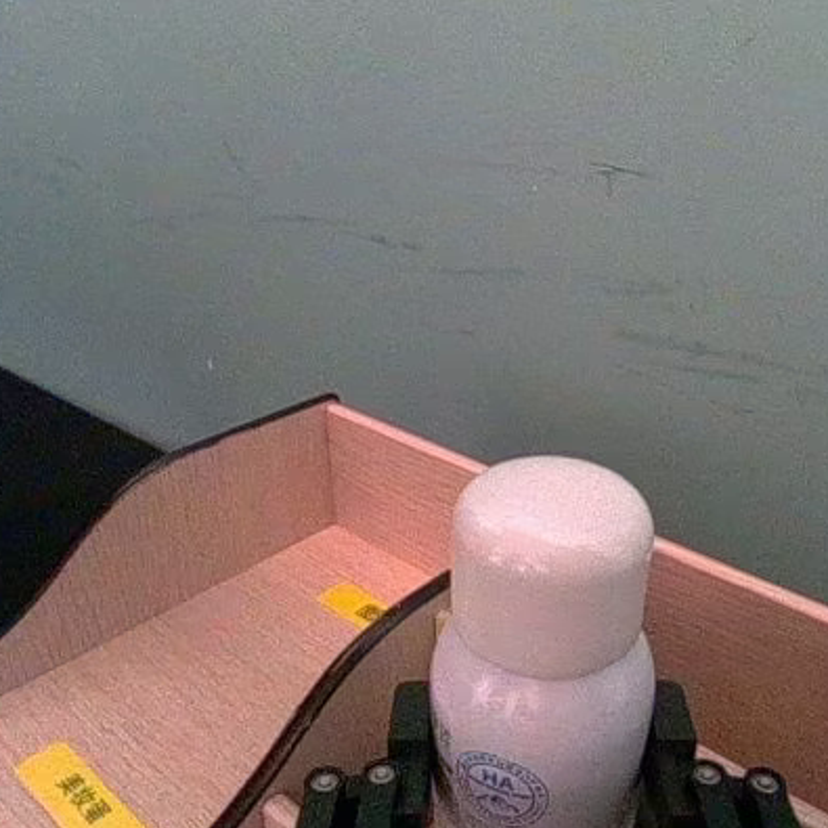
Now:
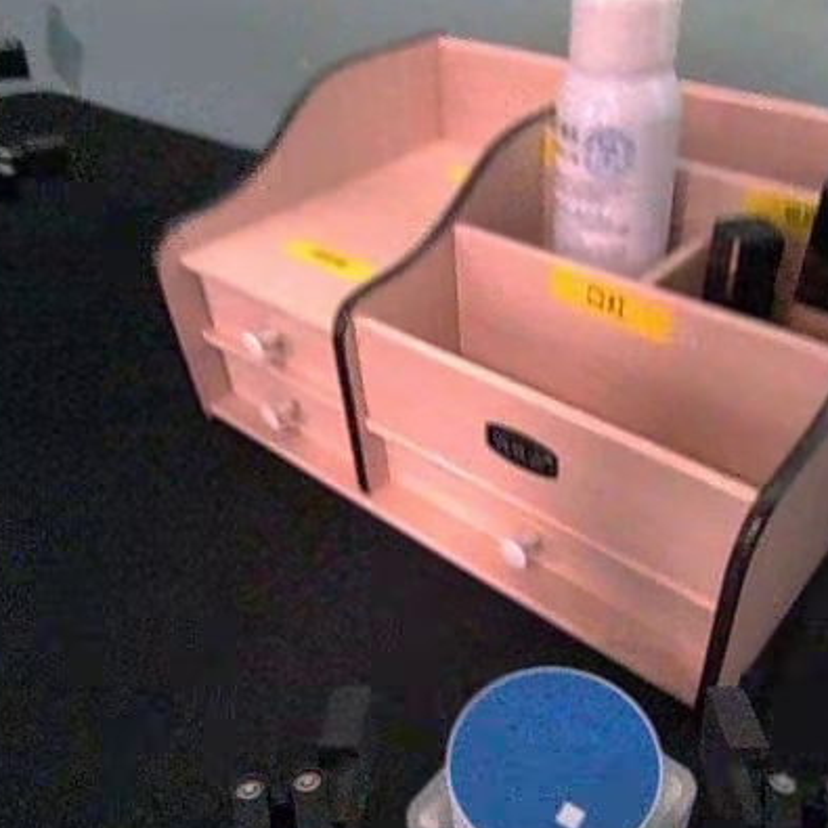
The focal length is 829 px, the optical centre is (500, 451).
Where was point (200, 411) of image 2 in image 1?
out of view
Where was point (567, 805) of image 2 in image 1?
out of view
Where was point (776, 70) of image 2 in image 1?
[784, 474]
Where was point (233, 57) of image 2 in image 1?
[137, 344]
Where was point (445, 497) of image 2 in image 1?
out of view
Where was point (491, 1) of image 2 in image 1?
[419, 334]
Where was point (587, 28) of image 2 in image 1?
[469, 590]
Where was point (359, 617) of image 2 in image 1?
out of view
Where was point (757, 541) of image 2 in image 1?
out of view
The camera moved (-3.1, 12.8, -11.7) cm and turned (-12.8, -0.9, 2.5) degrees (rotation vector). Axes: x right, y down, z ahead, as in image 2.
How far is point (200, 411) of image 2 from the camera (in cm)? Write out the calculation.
Match in image 1: out of view, so can't triangulate
Estimated depth ≈ 40.9 cm
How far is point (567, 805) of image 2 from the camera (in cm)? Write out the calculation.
Match in image 1: out of view, so can't triangulate
Estimated depth ≈ 19.4 cm
